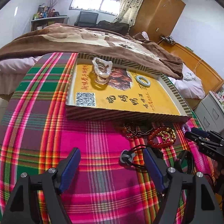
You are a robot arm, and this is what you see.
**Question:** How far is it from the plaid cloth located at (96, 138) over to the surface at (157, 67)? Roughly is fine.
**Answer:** 83 cm

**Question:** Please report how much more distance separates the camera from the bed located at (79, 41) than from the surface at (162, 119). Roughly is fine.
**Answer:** 39 cm

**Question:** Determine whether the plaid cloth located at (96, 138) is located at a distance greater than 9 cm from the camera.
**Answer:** yes

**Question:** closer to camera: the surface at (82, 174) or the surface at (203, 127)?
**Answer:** the surface at (82, 174)

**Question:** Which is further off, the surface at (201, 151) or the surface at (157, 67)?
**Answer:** the surface at (157, 67)

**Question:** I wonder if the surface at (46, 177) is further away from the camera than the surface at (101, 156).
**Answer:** no

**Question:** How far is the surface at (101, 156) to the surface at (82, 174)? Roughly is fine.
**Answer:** 4 cm

